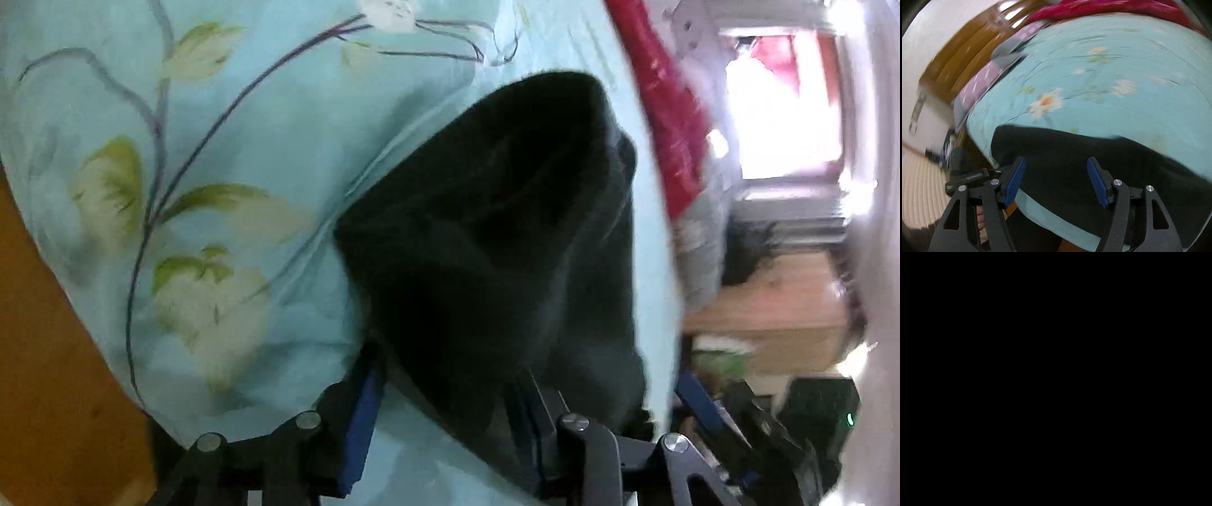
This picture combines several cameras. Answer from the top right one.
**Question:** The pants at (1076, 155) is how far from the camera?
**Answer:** Close to 19.5 centimeters.

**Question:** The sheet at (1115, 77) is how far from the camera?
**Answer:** Close to 24.7 centimeters.

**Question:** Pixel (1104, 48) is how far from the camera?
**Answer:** Close to 31.1 centimeters.

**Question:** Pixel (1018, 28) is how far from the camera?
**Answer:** Close to 89.5 centimeters.

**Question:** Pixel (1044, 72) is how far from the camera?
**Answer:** Close to 39.2 centimeters.

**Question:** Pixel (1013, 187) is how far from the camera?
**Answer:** Close to 8.2 centimeters.

